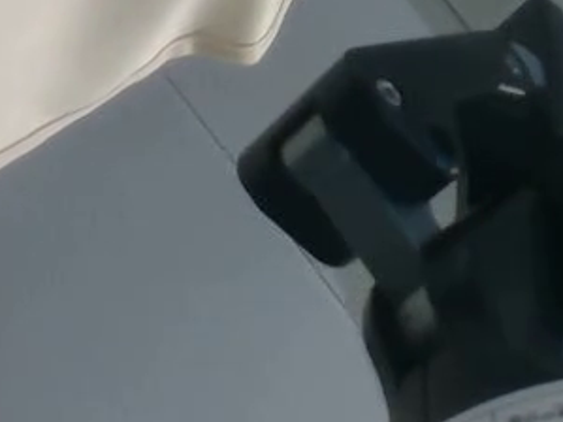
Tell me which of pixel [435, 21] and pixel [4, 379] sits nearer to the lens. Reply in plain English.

Pixel [435, 21].

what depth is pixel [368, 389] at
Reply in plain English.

Approximately 4.3 feet.

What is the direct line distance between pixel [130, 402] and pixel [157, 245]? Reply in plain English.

I'd say 0.6 feet.

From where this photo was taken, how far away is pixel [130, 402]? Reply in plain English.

It's roughly 4.2 feet from the lens.

